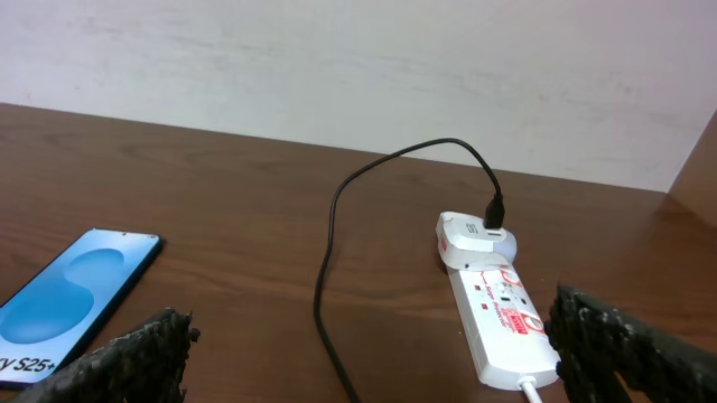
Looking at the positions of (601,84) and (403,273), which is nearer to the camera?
(403,273)

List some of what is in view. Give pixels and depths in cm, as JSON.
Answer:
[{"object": "socket", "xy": [505, 319], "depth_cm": 29.8}, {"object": "charger", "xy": [328, 246], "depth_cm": 38.7}, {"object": "phone", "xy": [77, 292], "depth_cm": 28.9}]

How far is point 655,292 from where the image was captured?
1.293 ft

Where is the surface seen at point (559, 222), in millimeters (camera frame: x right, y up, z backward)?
(283, -31, -501)

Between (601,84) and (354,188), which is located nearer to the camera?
(354,188)

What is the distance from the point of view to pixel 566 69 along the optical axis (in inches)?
21.47

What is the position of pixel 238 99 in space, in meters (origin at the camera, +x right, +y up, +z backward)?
(-0.190, 0.164, -0.590)

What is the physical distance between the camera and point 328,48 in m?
0.55

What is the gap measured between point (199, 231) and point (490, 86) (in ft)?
1.52

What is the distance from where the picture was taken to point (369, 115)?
0.59 metres

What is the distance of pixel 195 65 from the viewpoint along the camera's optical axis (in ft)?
1.86

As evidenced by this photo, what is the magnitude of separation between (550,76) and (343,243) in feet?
1.37

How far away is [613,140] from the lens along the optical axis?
595 millimetres

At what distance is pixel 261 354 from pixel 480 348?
6.59 inches

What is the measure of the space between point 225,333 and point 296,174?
28.0 centimetres

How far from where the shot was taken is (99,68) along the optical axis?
1.893 ft

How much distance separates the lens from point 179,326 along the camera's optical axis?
0.10 m
